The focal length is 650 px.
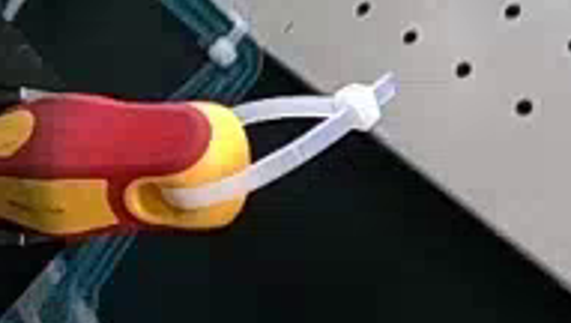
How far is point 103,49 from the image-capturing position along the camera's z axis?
1.312 feet

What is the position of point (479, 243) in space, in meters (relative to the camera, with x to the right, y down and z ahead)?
(0.072, 0.030, 0.235)

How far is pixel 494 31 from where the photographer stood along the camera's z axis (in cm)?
24.1

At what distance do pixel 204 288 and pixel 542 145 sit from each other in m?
0.158

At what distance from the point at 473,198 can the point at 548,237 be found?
1.13 inches

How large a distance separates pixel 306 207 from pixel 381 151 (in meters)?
0.041

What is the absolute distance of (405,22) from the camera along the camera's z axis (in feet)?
0.866

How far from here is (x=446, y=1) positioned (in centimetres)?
25.7

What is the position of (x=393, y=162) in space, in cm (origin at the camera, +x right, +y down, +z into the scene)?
(4.5, 0.1, 26.7)

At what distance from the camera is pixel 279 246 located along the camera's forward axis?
11.11 inches

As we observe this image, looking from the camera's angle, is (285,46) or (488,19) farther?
(285,46)

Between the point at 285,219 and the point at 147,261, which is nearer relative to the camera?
the point at 285,219

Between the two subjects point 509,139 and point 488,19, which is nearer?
point 509,139

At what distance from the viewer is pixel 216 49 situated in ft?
0.736

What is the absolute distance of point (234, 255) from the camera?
292mm

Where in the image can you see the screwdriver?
(85,165)

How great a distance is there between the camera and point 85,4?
0.428 meters

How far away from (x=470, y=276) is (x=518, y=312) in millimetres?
22
